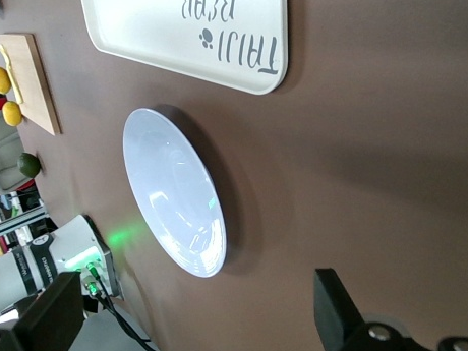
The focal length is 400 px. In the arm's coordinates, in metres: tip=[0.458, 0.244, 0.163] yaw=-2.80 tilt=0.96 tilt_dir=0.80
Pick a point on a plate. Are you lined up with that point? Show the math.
Plate: at (169, 180)
Going straight down, the gripper lands at: (403, 149)
Offset right in the picture ≈ -0.285 m
Offset up in the picture ≈ -0.171 m
Picture right, in the arm's axes = (cos(yaw), sin(yaw)) = (cos(-2.80), sin(-2.80)) = (-0.942, -0.335)
Picture up, in the arm's axes = (-sin(yaw), cos(yaw)) = (0.335, -0.942)
Move = offset right * picture right + offset up * picture up = -0.285 * (-0.942, -0.335) + (-0.171) * (0.335, -0.942) = (0.211, 0.257) m
Target = tip + move = (0.458, 0.244) + (0.211, 0.257) = (0.669, 0.501) m
Length of the move = sqrt(0.211^2 + 0.257^2) = 0.333 m
Lined up (within 0.02 m)? 0.333 >= 0.02, so no
